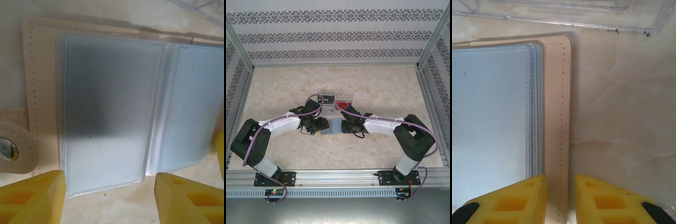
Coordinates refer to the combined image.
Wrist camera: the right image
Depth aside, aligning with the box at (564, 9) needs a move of 2 millimeters right and 80 millimeters up.
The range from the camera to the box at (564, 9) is 92 millimeters.
